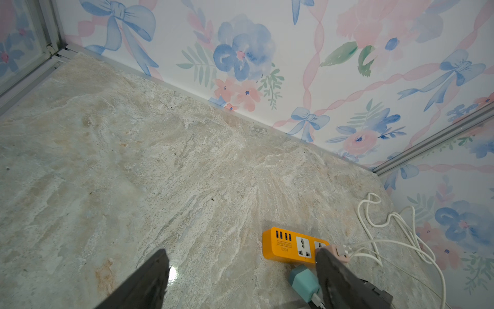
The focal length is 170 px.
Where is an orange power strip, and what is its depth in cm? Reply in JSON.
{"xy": [287, 246], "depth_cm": 33.3}
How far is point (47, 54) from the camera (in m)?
0.361
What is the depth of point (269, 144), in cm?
52.7
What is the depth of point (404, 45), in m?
0.439
